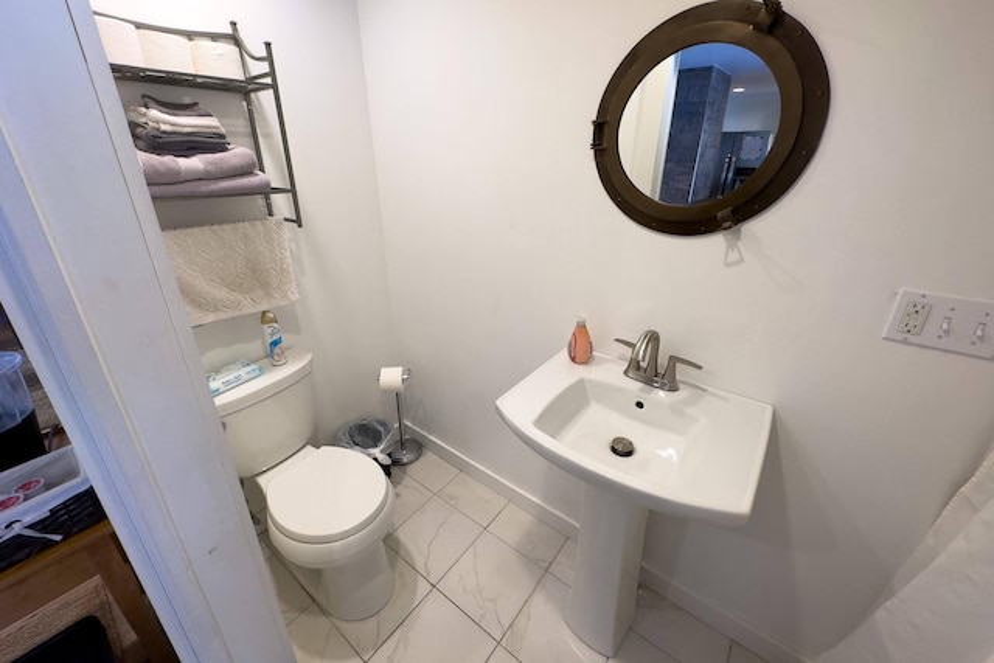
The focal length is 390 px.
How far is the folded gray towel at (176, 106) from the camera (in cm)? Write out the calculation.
Endpoints: (141, 102), (212, 113)
Actual size ≈ 20.0 cm
Size in the image = √((212 - 141)² + (113 - 102)²) = 72 px
Distance from the camera = focal length × actual size / size in the image = 390 × 20.0 / 72 = 108.3 cm
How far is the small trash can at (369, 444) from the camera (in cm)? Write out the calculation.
Endpoints: (338, 432), (393, 467)
Actual size ≈ 31.9 cm
Size in the image = √((393 - 338)² + (467 - 432)²) = 65 px
Distance from the camera = focal length × actual size / size in the image = 390 × 31.9 / 65 = 191.4 cm
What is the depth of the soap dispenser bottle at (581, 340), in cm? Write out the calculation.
Endpoints: (580, 316), (580, 365)
Actual size ≈ 14.9 cm
Size in the image = 365 - 316 = 49 px
Distance from the camera = focal length × actual size / size in the image = 390 × 14.9 / 49 = 118.6 cm
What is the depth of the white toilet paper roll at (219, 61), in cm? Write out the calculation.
Endpoints: (191, 55), (241, 62)
Actual size ≈ 15.1 cm
Size in the image = √((241 - 191)² + (62 - 55)²) = 50 px
Distance from the camera = focal length × actual size / size in the image = 390 × 15.1 / 50 = 117.8 cm
